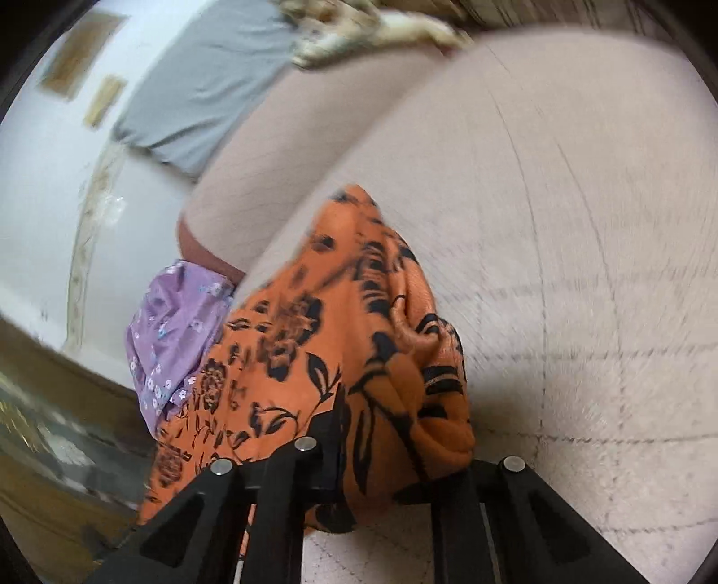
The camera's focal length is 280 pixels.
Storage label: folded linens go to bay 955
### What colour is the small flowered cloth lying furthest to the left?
It is light purple.

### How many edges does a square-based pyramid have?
Eight edges

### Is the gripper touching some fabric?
Yes, it is.

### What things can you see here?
Patterned cloths, a padded beige surface, a grey cushion and gripper jaws

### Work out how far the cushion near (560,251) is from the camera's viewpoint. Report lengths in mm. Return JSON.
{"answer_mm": 103}

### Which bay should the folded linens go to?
The folded linens should go to bay 955.

